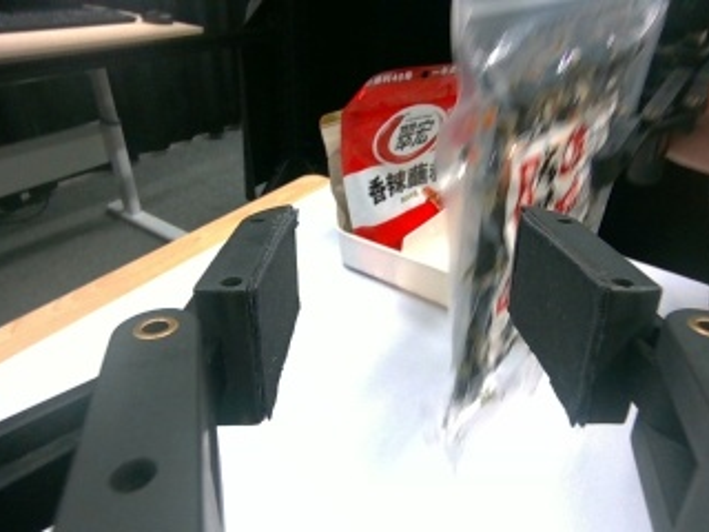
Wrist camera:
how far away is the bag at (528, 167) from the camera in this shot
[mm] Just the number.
194
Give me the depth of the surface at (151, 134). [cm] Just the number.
245.9
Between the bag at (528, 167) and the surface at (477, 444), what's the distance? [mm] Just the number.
239
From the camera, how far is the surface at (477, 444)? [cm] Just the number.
35.6
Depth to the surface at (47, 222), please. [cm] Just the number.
193.3
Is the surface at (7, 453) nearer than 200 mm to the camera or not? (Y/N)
Y
